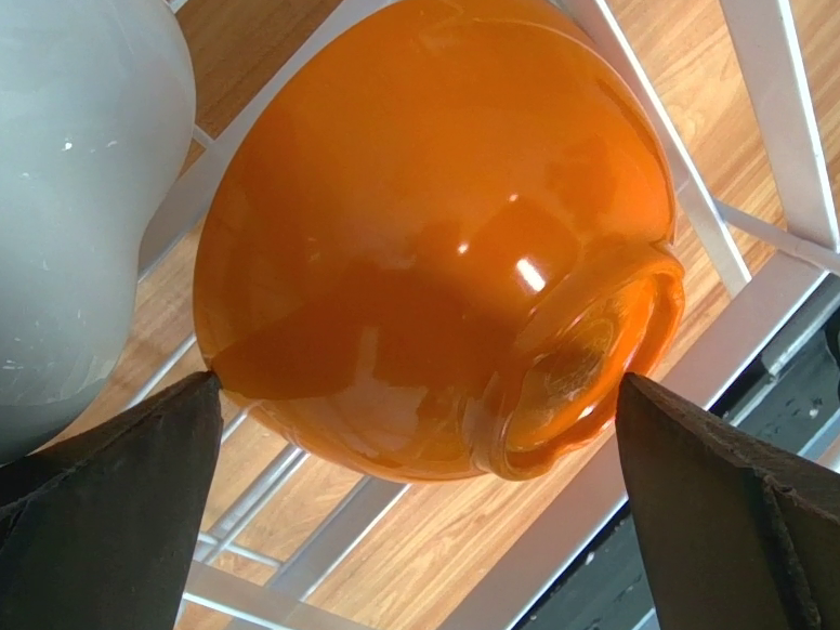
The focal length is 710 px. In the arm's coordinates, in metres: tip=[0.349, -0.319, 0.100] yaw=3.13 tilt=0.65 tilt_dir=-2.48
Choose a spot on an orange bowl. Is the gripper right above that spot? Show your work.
Orange bowl: pixel (437, 270)
Going straight down, the gripper lands at: (417, 389)
Offset right in the picture ≈ -0.004 m
Offset up in the picture ≈ 0.035 m
Picture right, in the arm's axes = (cos(yaw), sin(yaw)) = (cos(3.13), sin(3.13)) = (-1.000, 0.012)
Picture up, in the arm's axes = (-sin(yaw), cos(yaw)) = (-0.012, -1.000)
Move = offset right × picture right + offset up × picture up = -0.004 × (-1.000, 0.012) + 0.035 × (-0.012, -1.000) = (0.004, -0.035) m
Target = tip + move = (0.349, -0.319) + (0.004, -0.035) = (0.353, -0.354) m
Length of the move = √(0.004² + (-0.035)²) = 0.035 m
Lined up (within 0.02 m)? 0.035 ≥ 0.02, so no
